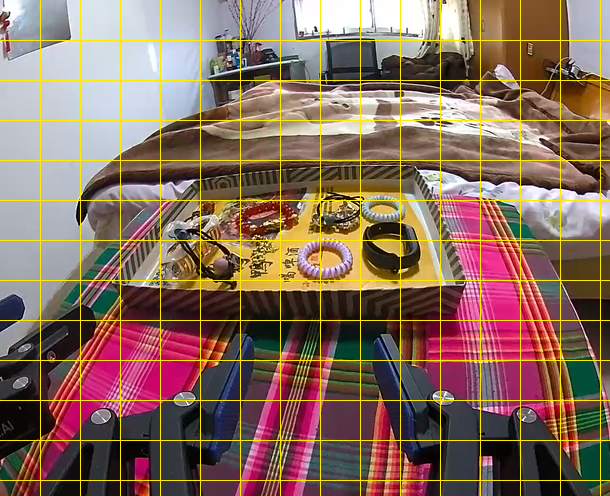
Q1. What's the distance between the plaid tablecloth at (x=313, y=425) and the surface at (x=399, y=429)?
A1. 11.3 cm.

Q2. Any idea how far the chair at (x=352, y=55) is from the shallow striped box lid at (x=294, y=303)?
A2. 260.7 cm.

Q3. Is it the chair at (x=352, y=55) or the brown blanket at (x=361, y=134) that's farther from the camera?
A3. The chair.

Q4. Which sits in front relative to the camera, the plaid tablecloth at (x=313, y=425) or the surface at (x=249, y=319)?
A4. The plaid tablecloth at (x=313, y=425).

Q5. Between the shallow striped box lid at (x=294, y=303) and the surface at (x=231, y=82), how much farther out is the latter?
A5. 206.7 cm.

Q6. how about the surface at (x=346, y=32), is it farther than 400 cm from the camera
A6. No.

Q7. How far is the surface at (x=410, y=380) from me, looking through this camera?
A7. 8.3 cm.

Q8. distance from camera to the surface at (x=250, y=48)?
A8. 223.2 cm.

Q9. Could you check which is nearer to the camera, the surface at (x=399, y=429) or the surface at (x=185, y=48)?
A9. The surface at (x=399, y=429).

